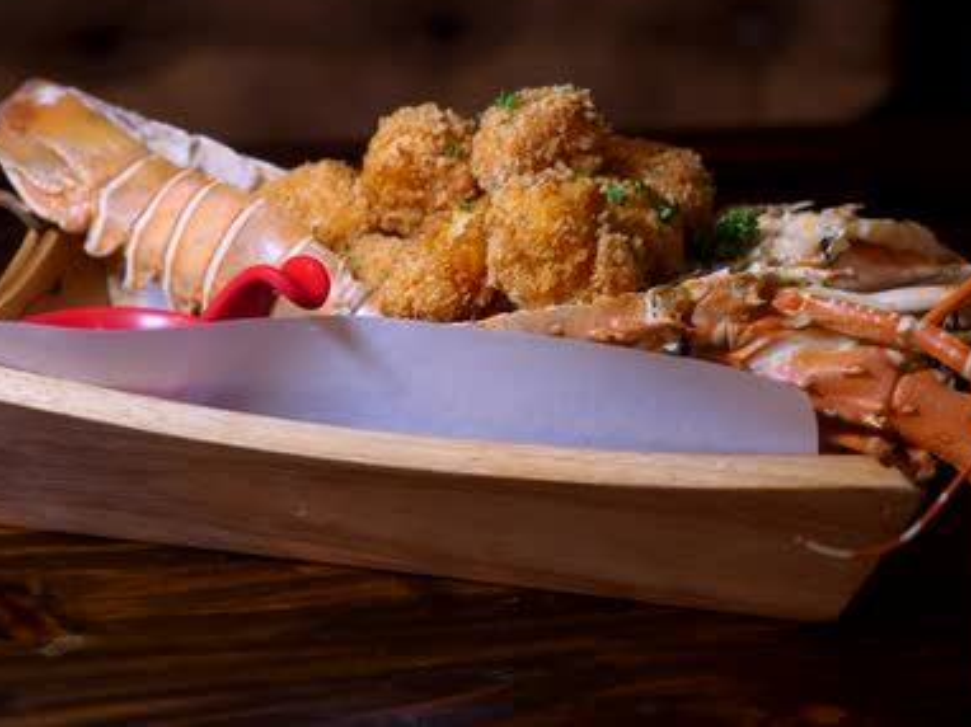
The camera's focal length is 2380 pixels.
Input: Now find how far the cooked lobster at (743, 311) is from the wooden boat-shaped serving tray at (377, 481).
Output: That's roughly 12.6 cm.
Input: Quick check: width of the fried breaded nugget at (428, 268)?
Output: roughly 4.0 cm
